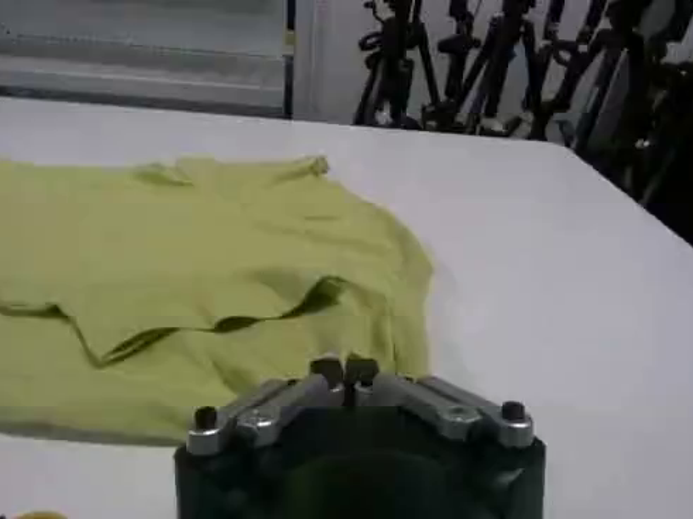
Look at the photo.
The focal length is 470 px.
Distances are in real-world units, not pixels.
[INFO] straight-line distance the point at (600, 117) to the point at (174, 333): 50 in
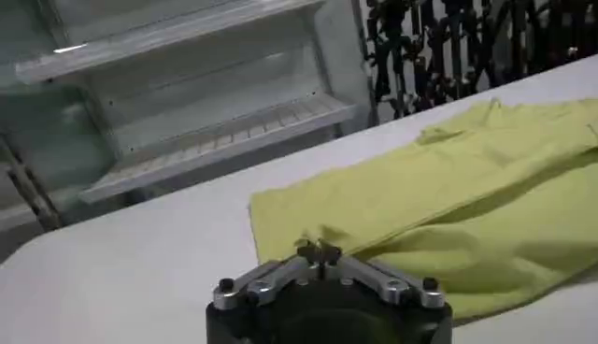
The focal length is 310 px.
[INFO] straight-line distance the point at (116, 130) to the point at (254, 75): 24 in
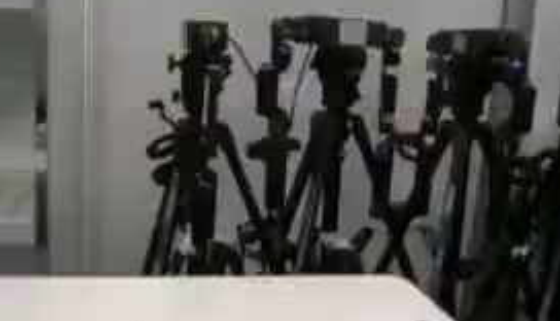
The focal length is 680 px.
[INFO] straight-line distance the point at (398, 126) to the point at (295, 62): 14 in
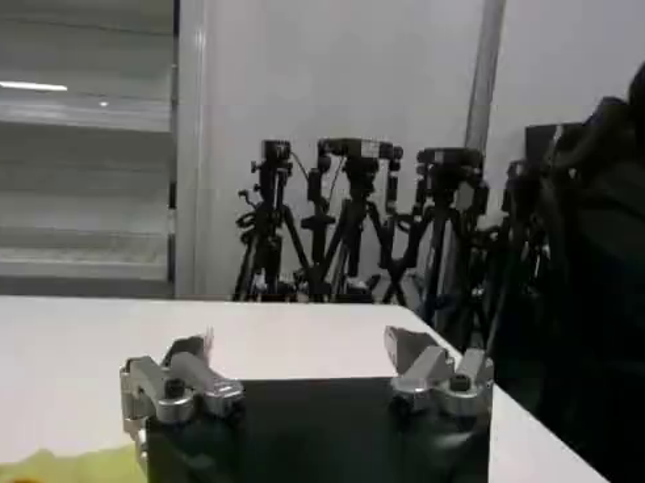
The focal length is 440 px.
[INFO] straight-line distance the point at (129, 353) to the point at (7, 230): 44 in
